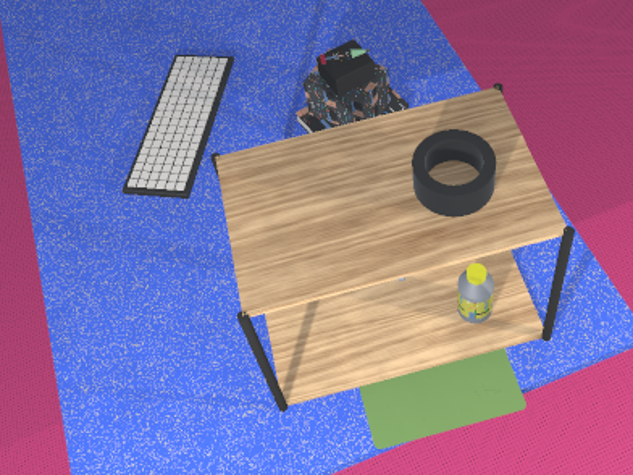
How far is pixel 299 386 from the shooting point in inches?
50.40

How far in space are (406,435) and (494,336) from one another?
0.207 metres

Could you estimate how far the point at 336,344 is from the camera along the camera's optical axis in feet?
4.294

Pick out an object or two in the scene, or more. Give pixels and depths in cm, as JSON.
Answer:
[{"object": "box", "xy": [347, 70], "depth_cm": 142.0}, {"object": "keyboard", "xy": [180, 126], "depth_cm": 159.0}, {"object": "bottle", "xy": [475, 294], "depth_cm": 122.4}]

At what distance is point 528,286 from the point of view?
52.20 inches

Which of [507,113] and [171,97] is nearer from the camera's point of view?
[507,113]

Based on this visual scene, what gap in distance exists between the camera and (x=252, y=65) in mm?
1679

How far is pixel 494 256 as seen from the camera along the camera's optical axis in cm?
135.5

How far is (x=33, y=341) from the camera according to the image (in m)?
2.148

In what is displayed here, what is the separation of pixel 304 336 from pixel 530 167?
0.468 metres

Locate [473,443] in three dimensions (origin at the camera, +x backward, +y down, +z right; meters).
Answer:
(-1.857, 0.460, 0.354)

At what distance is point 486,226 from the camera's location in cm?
103.7

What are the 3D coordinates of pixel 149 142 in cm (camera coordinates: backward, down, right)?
(-157.7, -18.5, -32.6)

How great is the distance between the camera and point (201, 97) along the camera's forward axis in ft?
5.339

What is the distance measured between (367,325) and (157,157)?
54.1 cm

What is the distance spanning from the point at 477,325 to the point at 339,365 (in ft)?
0.742
